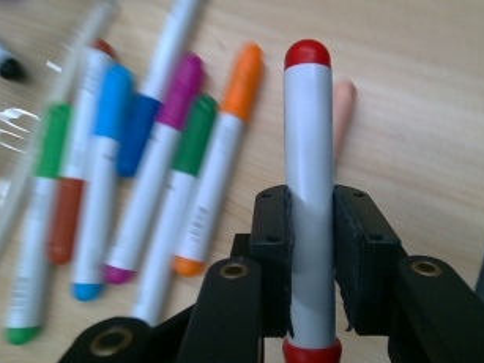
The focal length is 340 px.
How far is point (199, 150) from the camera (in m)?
0.189
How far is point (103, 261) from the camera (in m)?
0.185
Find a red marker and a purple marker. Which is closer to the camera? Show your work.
Red marker: pixel (311, 348), depth ~ 9.6 cm
Purple marker: pixel (185, 86), depth ~ 19.6 cm
Compare the depths: 9.6 < 19.6
Closer to the camera: red marker
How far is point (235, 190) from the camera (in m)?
0.195
